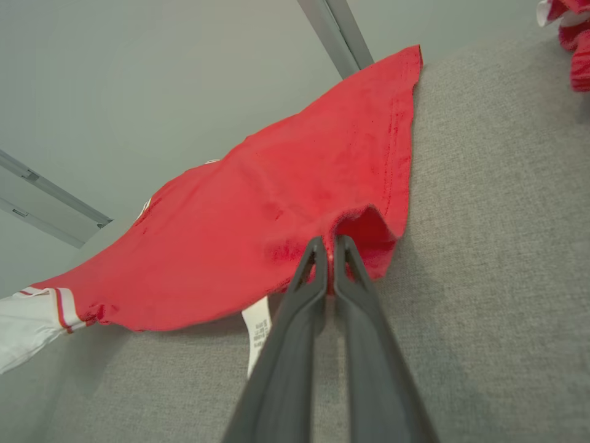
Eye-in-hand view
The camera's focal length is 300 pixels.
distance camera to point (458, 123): 18.5 cm
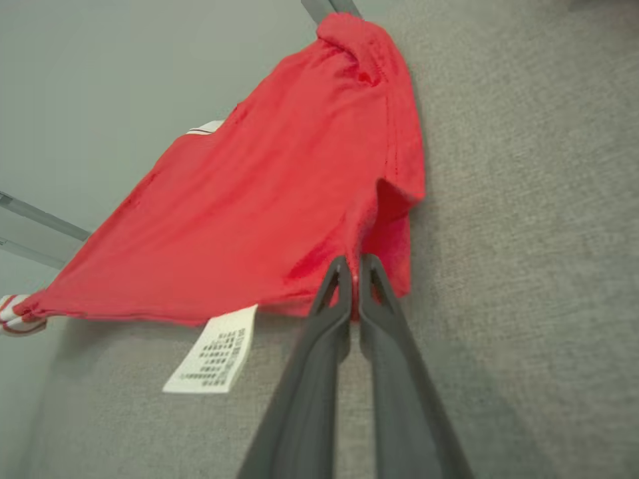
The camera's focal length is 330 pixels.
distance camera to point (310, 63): 23.6 cm
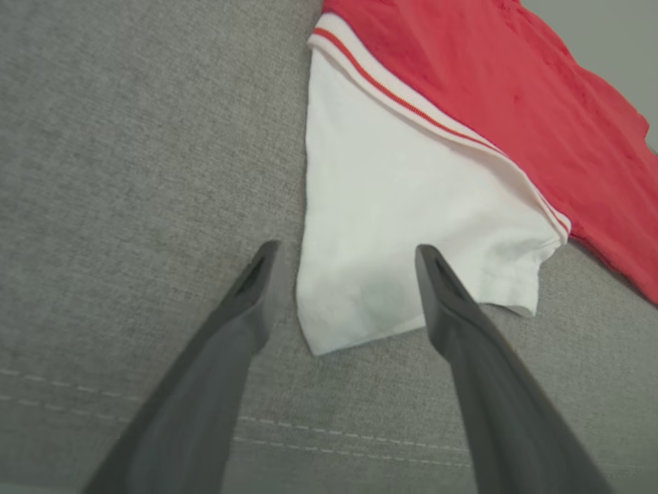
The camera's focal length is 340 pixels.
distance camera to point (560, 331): 16.5 cm
